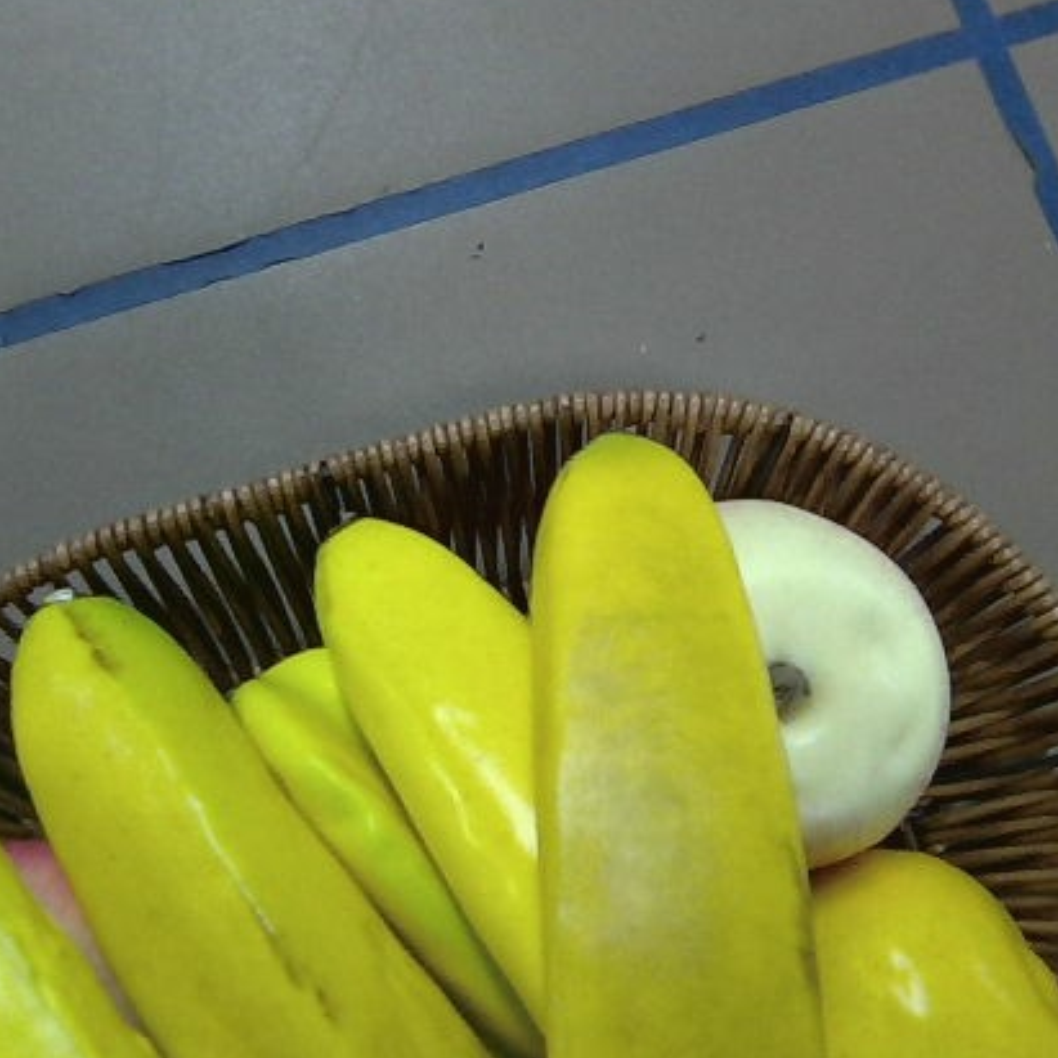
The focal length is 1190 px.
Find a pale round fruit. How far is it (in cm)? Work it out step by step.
Position in the image: (850, 631)
Opposite edges: (816, 516), (894, 828)
Size in pixels = sqrt((894 - 816)^2 + (828 - 516)^2) = 322 px
Actual size ≈ 6.3 cm
Depth = focal length * actual size / size in pixels = 1190 * 6.3 / 322 = 23.3 cm
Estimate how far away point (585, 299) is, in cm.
32.1
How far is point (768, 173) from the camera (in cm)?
33.0
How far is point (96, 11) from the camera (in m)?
0.33
